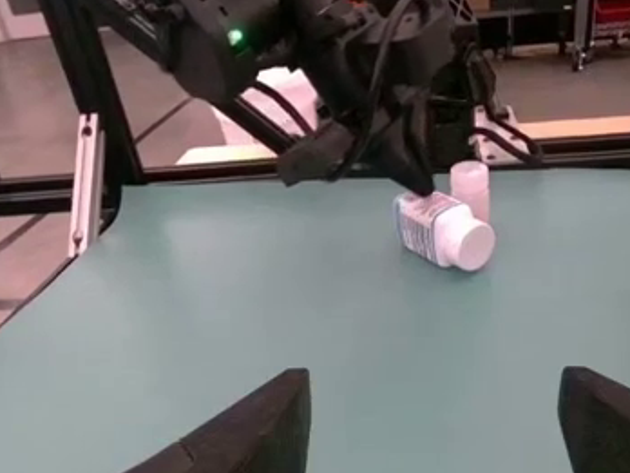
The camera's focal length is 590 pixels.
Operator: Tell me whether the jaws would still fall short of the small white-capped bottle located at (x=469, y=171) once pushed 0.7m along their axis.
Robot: no
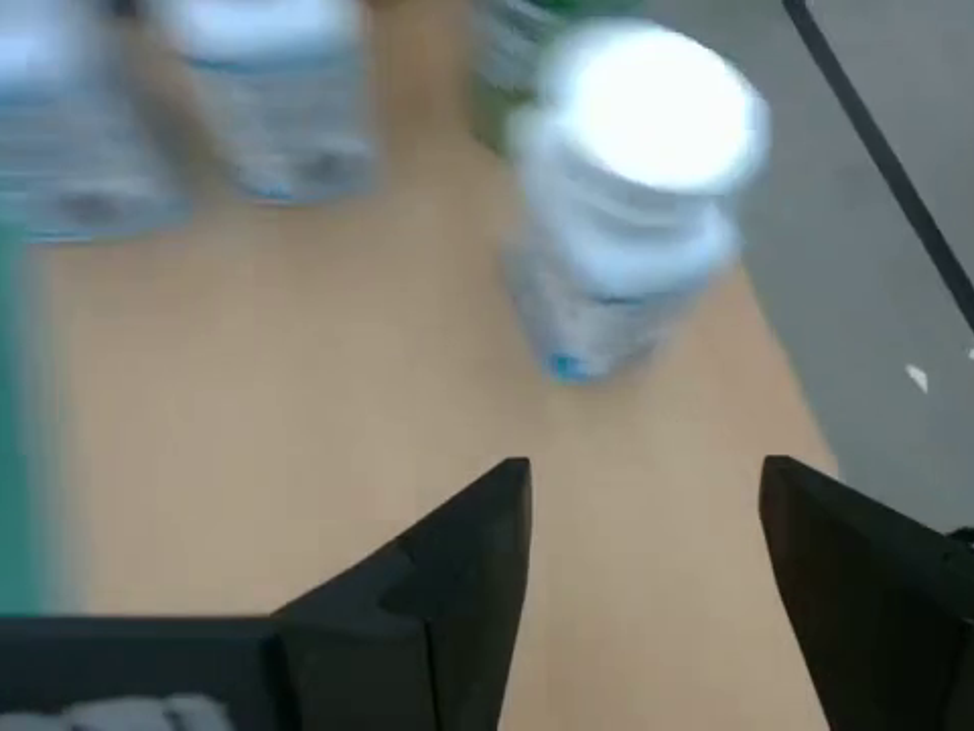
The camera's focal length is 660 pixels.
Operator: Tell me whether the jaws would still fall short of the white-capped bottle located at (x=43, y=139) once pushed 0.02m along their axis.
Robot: yes
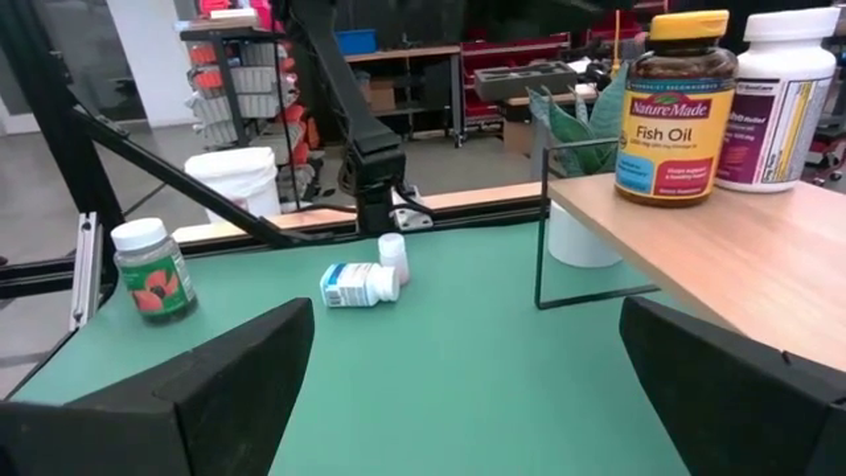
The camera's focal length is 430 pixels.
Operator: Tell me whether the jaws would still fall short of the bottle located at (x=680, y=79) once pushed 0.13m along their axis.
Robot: yes
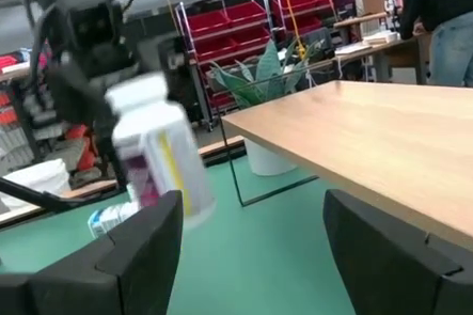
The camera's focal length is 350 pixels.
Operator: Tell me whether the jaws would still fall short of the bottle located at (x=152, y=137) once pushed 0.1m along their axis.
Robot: yes
